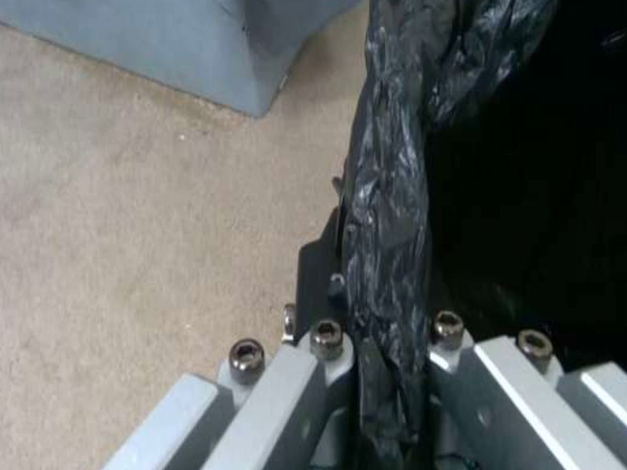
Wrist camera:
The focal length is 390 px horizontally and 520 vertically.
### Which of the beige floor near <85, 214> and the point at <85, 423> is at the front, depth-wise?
The point at <85, 423>.

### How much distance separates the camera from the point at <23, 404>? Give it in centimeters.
Around 40.0 cm.

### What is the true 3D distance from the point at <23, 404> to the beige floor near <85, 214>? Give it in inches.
7.2 in or so.

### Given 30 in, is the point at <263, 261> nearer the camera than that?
yes

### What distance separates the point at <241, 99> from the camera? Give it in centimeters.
53.1 cm, roughly.

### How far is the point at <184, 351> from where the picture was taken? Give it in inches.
Estimated at 16.3 in.

